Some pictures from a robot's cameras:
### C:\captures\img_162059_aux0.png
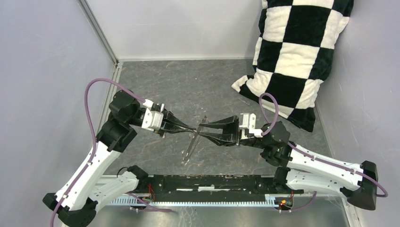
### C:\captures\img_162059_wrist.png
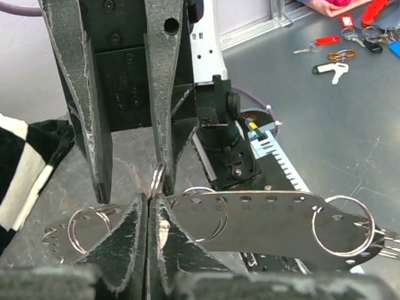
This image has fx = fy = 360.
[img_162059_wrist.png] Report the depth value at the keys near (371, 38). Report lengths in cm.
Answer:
The depth is 74.1 centimetres.
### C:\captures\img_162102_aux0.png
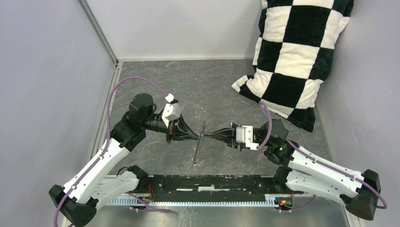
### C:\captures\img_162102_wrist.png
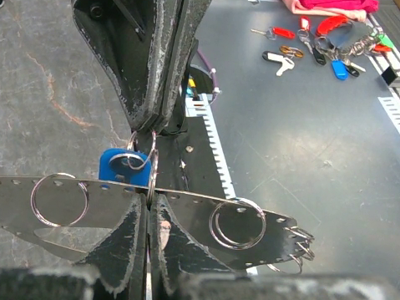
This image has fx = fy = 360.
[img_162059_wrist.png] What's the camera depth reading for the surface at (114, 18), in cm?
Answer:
Estimated at 19.2 centimetres.
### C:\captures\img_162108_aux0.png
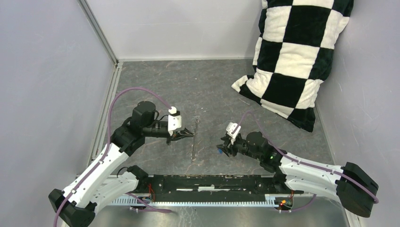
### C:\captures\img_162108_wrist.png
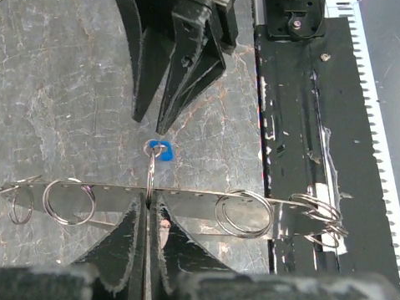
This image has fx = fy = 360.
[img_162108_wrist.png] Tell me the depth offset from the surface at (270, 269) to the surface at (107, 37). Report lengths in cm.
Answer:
Roughly 10.3 centimetres.
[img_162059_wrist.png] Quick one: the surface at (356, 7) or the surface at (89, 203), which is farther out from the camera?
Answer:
That would be the surface at (356, 7).
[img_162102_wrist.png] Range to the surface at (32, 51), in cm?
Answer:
The depth is 56.5 centimetres.
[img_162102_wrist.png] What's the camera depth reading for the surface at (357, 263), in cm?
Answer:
Approximately 50.3 centimetres.
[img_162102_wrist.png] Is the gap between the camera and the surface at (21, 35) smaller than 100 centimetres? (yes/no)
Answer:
yes
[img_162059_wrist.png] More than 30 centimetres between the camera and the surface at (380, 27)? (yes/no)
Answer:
yes
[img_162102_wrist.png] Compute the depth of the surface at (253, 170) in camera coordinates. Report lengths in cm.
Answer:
That's 54.6 centimetres.
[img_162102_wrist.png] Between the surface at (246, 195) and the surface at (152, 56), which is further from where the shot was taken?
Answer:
It would be the surface at (246, 195).
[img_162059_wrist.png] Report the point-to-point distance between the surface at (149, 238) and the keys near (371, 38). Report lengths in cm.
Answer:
Close to 76.4 centimetres.
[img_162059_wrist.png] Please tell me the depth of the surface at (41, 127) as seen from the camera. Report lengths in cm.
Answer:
Around 74.8 centimetres.
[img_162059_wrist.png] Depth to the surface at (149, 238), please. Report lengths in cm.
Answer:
Roughly 10.0 centimetres from the viewpoint.
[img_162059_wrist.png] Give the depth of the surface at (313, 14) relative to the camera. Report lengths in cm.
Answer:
Depth: 84.5 centimetres.
